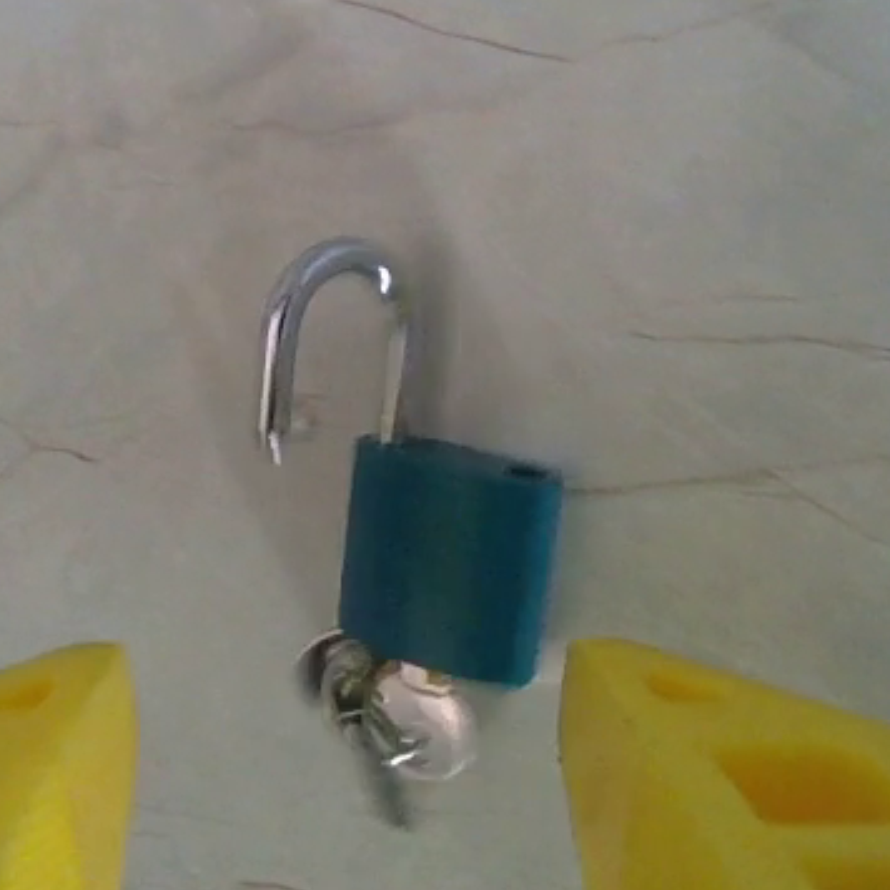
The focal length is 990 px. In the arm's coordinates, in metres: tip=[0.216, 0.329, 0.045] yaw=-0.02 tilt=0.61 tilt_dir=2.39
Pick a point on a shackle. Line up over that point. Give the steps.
Shackle: at (344, 256)
Where the gripper would land: (439, 610)
Gap right in the picture ≈ -0.016 m
Gap up in the picture ≈ 0.042 m
Picture right, in the arm's axes = (cos(yaw), sin(yaw)) = (cos(-0.02), sin(-0.02)) = (1.000, -0.020)
Picture up, in the arm's axes = (-sin(yaw), cos(yaw)) = (0.020, 1.000)
Move = gap right · picture right + gap up · picture up = -0.016 · (1.000, -0.020) + 0.042 · (0.020, 1.000) = (-0.015, 0.042) m
Target = tip + move = (0.216, 0.329) + (-0.015, 0.042) = (0.201, 0.371) m
Distance to move = √((-0.015)² + 0.042²) = 0.045 m
Lined up before the move (within 0.02 m)? 0.045 ≥ 0.02, so no
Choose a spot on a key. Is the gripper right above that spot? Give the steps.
Key: at (407, 718)
Where the gripper would land: (439, 610)
Gap right in the picture ≈ -0.009 m
Gap up in the picture ≈ -0.019 m
Picture right, in the arm's axes = (cos(yaw), sin(yaw)) = (cos(-0.02), sin(-0.02)) = (1.000, -0.020)
Picture up, in the arm's axes = (-sin(yaw), cos(yaw)) = (0.020, 1.000)
Move = gap right · picture right + gap up · picture up = -0.009 · (1.000, -0.020) + (-0.019) · (0.020, 1.000) = (-0.009, -0.019) m
Target = tip + move = (0.216, 0.329) + (-0.009, -0.019) = (0.207, 0.310) m
Distance to move = √((-0.009)² + (-0.019)²) = 0.021 m
Lined up (within 0.02 m)? 0.021 ≥ 0.02, so no
